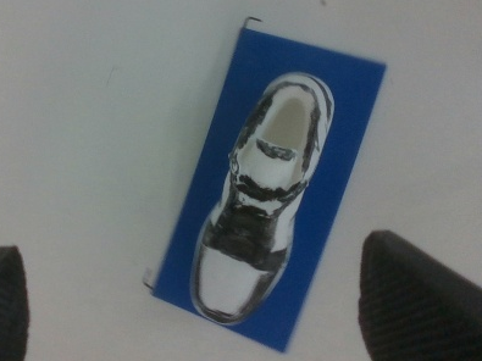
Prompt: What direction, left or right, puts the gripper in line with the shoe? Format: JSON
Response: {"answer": "right"}

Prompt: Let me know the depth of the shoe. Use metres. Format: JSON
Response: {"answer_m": 0.315}

